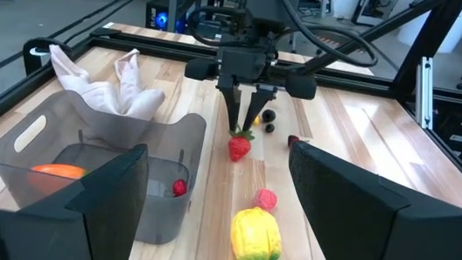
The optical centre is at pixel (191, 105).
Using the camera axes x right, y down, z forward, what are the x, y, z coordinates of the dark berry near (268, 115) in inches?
[5.3, 0.7, 19.7]

